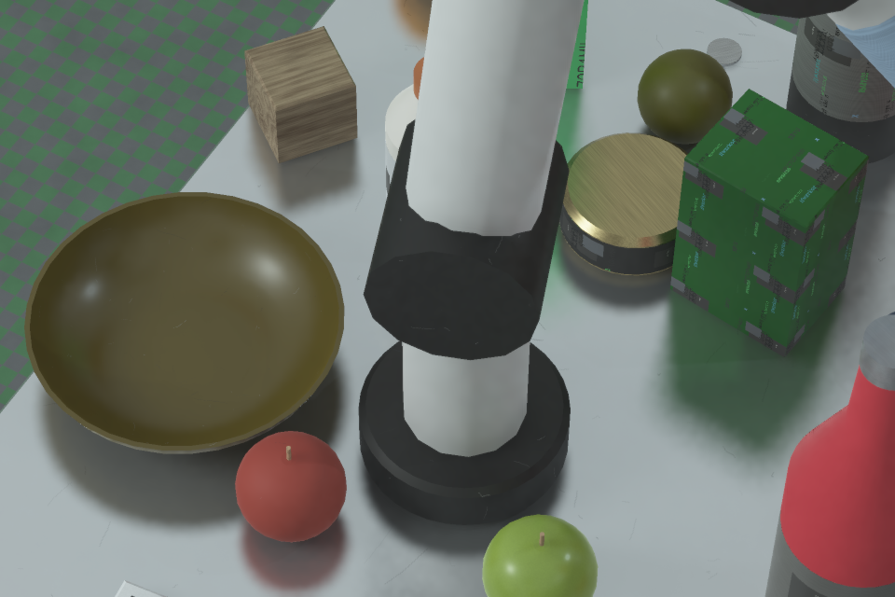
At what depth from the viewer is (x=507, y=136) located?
141.4 centimetres

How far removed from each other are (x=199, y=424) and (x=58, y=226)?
1.267 m

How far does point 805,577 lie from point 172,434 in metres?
0.392

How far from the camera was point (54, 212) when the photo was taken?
2.930 m

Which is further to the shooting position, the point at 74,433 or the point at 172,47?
the point at 172,47

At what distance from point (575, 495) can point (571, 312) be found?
0.125 m

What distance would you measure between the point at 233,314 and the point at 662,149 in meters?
0.269

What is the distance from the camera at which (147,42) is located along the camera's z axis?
3060 millimetres

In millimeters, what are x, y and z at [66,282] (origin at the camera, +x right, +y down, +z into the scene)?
(-217, -9, 1715)

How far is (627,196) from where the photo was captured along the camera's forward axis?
1742mm

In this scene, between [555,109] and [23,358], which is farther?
[23,358]

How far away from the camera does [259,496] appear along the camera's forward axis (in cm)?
160.6

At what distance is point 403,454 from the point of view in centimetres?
163.6

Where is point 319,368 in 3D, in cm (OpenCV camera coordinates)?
(-7.1, 3.9, 167.7)

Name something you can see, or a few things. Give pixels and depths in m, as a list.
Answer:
- can (624, 202): 1.739 m
- box (766, 221): 1.639 m

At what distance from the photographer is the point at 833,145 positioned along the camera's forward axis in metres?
1.653

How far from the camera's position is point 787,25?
307.8 cm

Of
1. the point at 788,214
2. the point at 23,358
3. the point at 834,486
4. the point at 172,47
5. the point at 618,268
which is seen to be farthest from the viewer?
the point at 172,47
